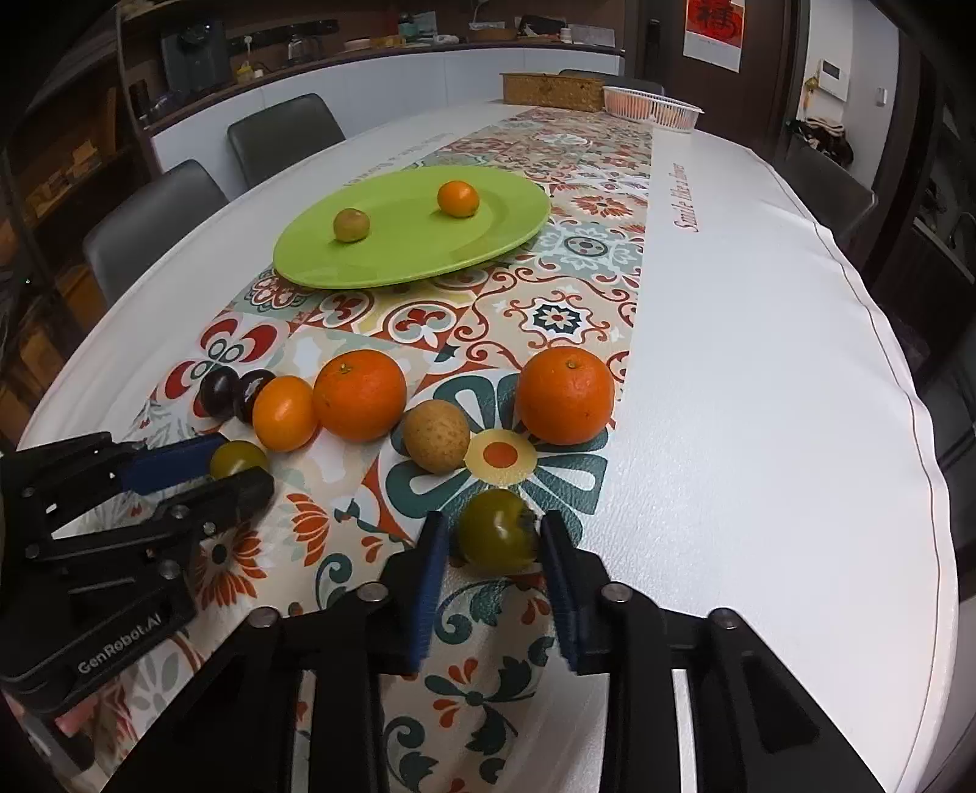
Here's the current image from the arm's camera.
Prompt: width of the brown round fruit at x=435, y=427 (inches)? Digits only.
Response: 1.0

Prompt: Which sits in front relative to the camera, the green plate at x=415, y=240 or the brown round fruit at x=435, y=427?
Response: brown round fruit

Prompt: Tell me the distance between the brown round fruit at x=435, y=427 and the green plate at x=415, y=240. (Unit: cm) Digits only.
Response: 17.9

